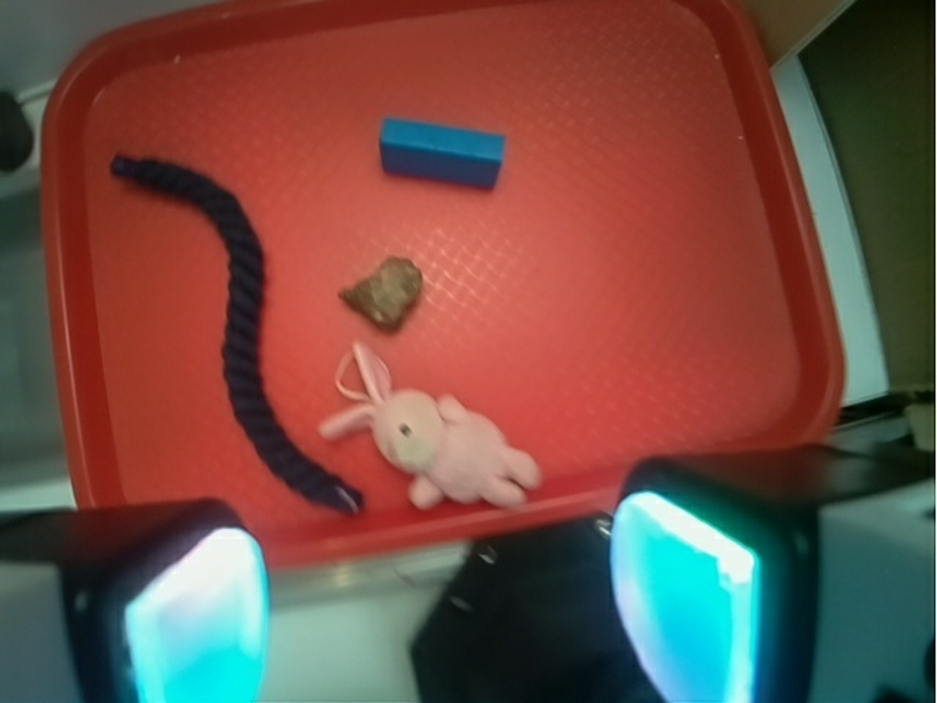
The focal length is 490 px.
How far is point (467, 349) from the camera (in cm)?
25.4
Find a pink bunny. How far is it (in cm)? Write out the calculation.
Location: (460, 457)
Edge pixels: (357, 406), (519, 503)
Span in the image = √((519 − 357)² + (503 − 406)²) = 189 px
Real span ≈ 9.1 cm
Distance from the camera = focal length × real span / span in the image = 490 × 9.1 / 189 = 23.6 cm
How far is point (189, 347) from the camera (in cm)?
24.8
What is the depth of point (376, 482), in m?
0.248
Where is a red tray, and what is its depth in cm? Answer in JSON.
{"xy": [625, 303], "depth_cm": 26.0}
